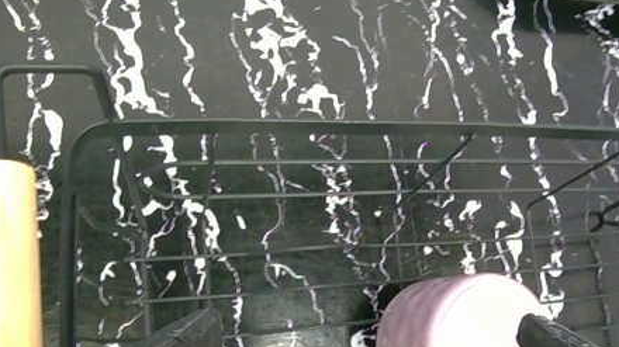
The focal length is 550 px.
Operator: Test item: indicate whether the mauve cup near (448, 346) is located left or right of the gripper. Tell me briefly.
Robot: Right, I think.
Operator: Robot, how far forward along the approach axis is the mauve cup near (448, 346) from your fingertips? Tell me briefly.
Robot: Roughly 7.6 centimetres.
